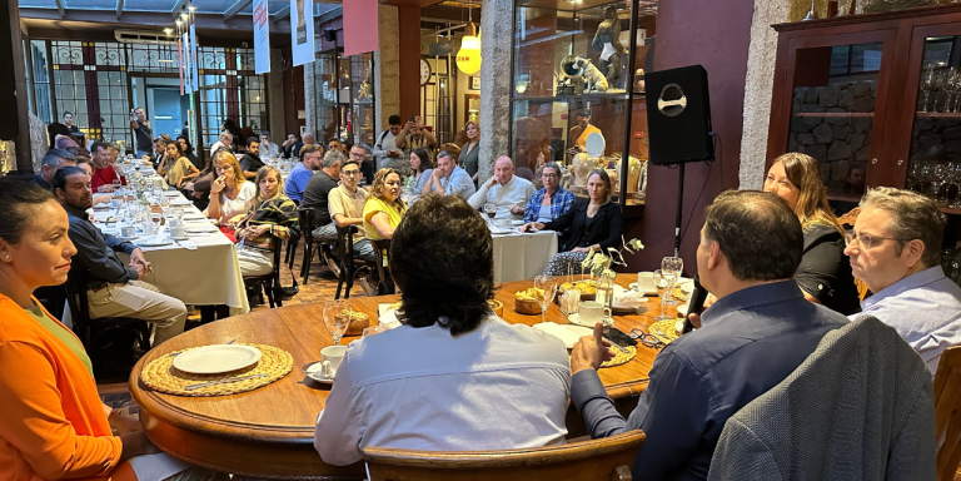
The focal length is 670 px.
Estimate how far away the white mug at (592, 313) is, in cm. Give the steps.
Edge pixels: (578, 313), (610, 313)
Actual span ≈ 11.3 cm
Apparent span = 610 - 578 = 32 px
Distance from the camera = focal length * actual span / apparent span = 670 * 11.3 / 32 = 236.6 cm
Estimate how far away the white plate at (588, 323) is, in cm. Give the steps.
Edge pixels: (567, 318), (612, 325)
Actual span ≈ 16.2 cm
Apparent span = sqrt((612 - 567)^2 + (325 - 318)^2) = 46 px
Distance from the camera = focal length * actual span / apparent span = 670 * 16.2 / 46 = 236.0 cm
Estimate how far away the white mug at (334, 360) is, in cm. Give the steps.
Edge pixels: (339, 345), (324, 378)
Actual span ≈ 10.2 cm
Apparent span = sqrt((339 - 324)^2 + (378 - 345)^2) = 36 px
Distance from the camera = focal length * actual span / apparent span = 670 * 10.2 / 36 = 189.8 cm
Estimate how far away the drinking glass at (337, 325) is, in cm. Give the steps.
Edge pixels: (336, 299), (336, 345)
Actual span ≈ 13.4 cm
Apparent span = 345 - 299 = 46 px
Distance from the camera = focal length * actual span / apparent span = 670 * 13.4 / 46 = 195.2 cm
